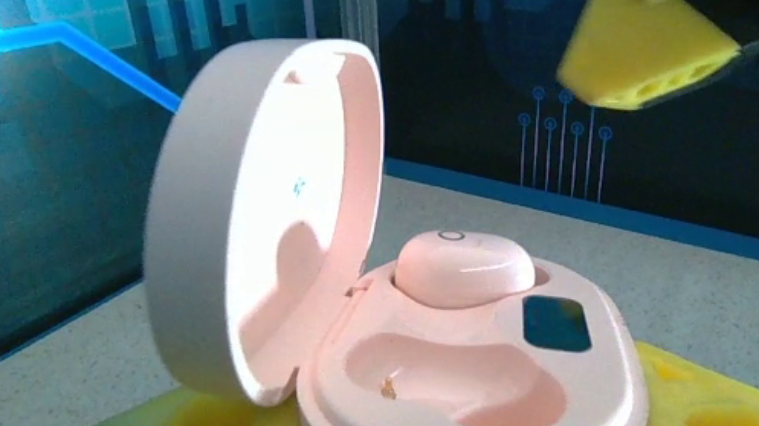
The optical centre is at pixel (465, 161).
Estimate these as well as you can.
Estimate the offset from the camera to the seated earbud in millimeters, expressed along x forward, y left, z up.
(91, 0, -16)
